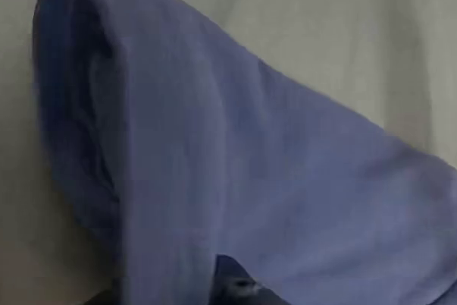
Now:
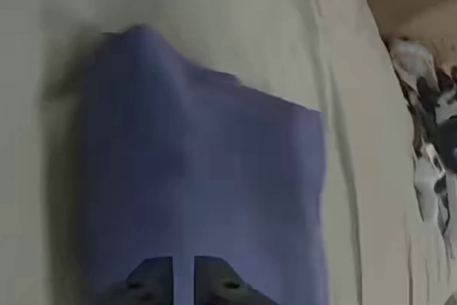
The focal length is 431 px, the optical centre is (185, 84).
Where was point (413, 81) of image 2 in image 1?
out of view
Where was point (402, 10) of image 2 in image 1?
out of view
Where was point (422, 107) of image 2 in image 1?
out of view
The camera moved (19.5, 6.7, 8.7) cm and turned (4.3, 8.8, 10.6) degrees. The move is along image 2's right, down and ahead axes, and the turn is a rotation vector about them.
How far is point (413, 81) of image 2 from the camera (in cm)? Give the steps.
Match in image 1: out of view, so can't triangulate
Depth by eye ≈ 91.0 cm
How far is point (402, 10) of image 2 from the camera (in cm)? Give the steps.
Match in image 1: out of view, so can't triangulate
Depth by eye ≈ 91.4 cm
